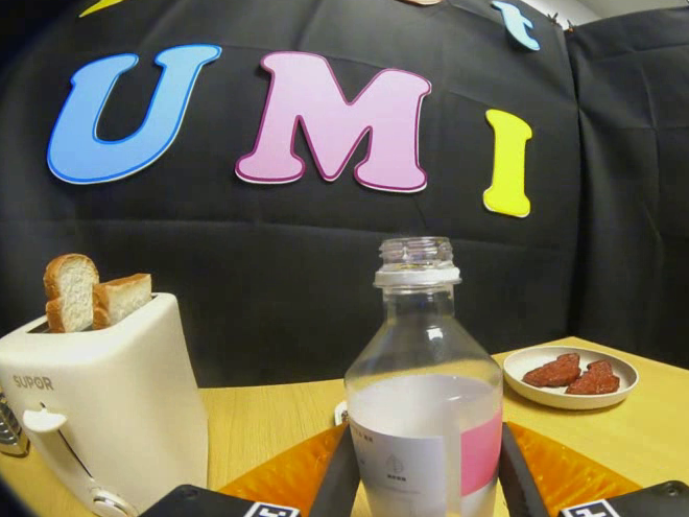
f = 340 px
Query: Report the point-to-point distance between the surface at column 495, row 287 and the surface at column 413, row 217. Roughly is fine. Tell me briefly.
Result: I get 11 in.
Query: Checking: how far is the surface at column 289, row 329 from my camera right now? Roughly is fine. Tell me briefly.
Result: Roughly 21 in.
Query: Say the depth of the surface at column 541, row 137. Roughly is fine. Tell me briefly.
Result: It's about 30 in away.
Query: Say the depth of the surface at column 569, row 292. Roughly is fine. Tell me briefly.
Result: Roughly 32 in from the viewpoint.
